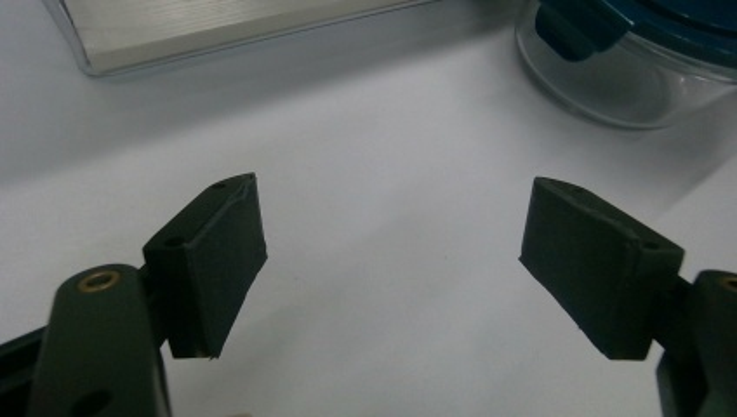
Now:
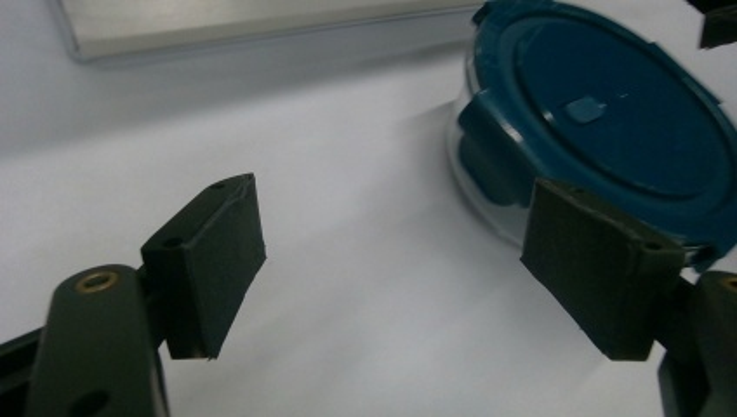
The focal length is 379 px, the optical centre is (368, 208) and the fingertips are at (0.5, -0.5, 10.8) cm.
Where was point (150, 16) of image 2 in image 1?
[159, 23]
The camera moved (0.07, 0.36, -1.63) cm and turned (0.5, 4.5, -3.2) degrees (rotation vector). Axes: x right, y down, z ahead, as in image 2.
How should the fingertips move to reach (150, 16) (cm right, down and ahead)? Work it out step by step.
Same point in image 1: (159, 23)
Lens distortion: small
Without the rotation = (159, 23) rotated by (-0.5, -4.5, 3.2) degrees = (131, 6)
Disparity in x = 131 - 150 = -19 px
Pixels from centre = 131 - 368 = -237 px
Depth = (focal length * move right - pixels from centre * move ahead) / disparity = (379 * 0.07 - (-237) * (-1.63)) / (-19) = (26.53 - 386.31) / (-19) = -359.78 / (-19) = 18.9 cm
Right of the camera ~ -11.0 cm
Down from the camera ~ -9.7 cm
From the fingertips = (right, down, depth) - fingertips = (-11.0, -9.7, 18.9) - (0.5, -0.5, 10.8) = (-11.5, -9.2, 8.1) cm
If I closed now, would that point be between the fingertips? no
